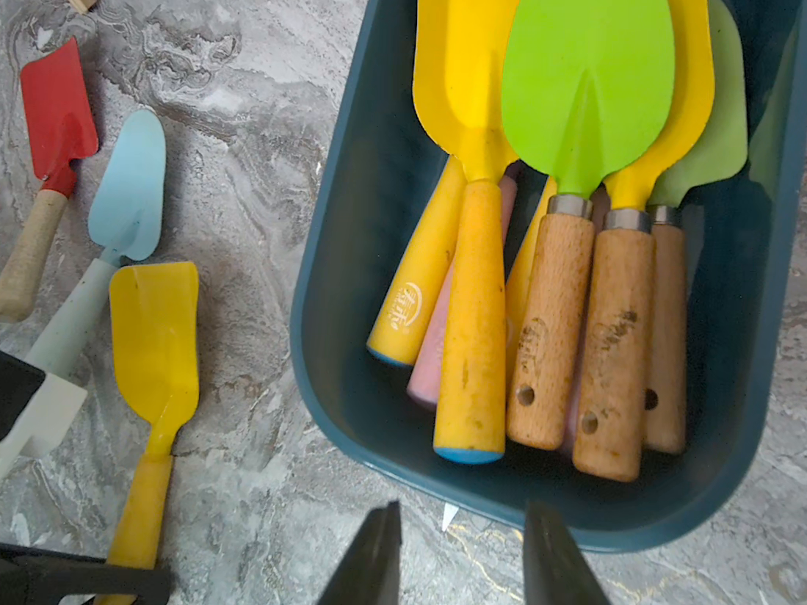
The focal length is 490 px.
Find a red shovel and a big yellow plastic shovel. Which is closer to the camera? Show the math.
Red shovel: at (51, 79), depth ~ 37.5 cm
Big yellow plastic shovel: at (153, 290), depth ~ 28.4 cm
Compare the depths: 28.4 < 37.5
Closer to the camera: big yellow plastic shovel
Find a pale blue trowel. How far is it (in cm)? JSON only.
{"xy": [124, 214], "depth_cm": 32.4}
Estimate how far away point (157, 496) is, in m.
0.274
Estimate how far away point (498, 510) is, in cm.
15.2
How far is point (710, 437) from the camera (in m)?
0.157
